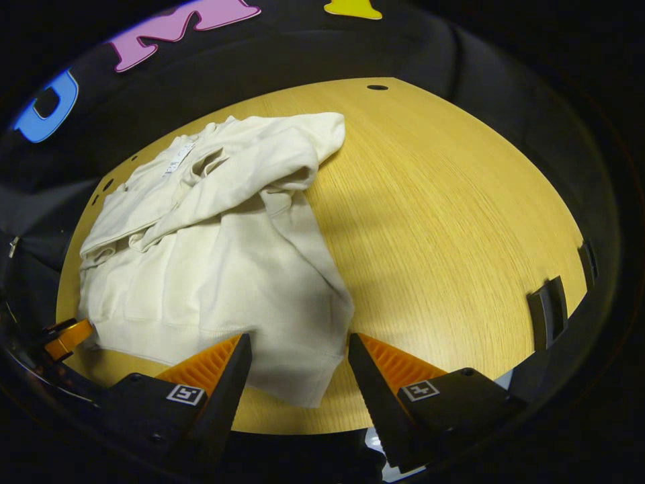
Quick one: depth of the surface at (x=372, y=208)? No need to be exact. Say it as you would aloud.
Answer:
Two hundred thirteen millimetres.
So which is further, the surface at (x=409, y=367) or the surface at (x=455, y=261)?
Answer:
The surface at (x=455, y=261).
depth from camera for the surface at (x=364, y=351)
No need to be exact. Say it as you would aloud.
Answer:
One hundred seventeen millimetres.
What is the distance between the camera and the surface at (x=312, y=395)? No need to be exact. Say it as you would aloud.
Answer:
One hundred twenty-four millimetres.
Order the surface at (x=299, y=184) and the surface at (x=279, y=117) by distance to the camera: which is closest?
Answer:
The surface at (x=299, y=184).
